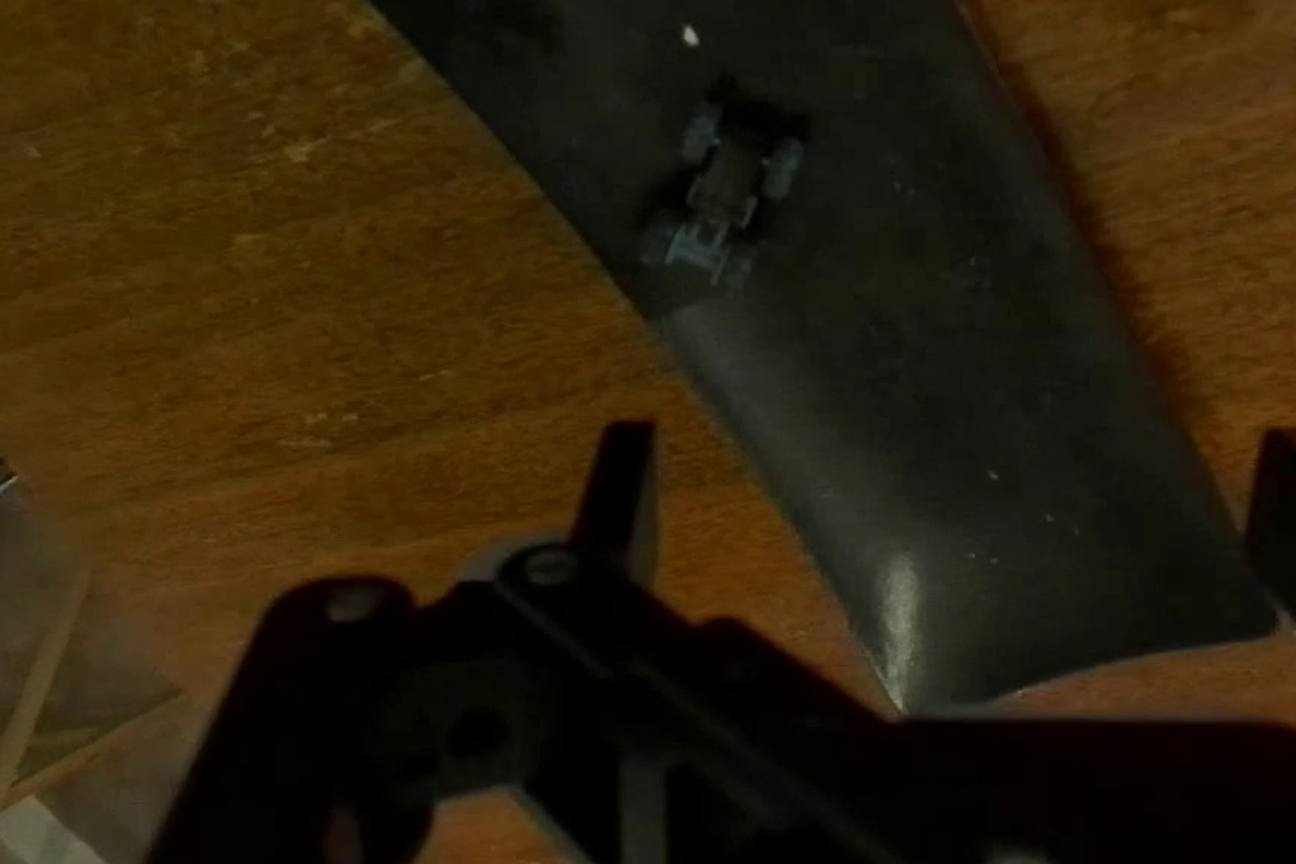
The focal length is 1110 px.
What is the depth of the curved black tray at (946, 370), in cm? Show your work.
Physical size ≈ 10.1 cm
Edges: (651, 327), (992, 61)
Size in the image = sqrt((992 - 651)^2 + (327 - 61)^2) = 432 px
Distance = focal length * physical size / size in the image = 1110 * 10.1 / 432 = 26.0 cm
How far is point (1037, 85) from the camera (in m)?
0.24
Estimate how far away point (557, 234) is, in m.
0.28
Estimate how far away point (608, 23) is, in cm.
23.6
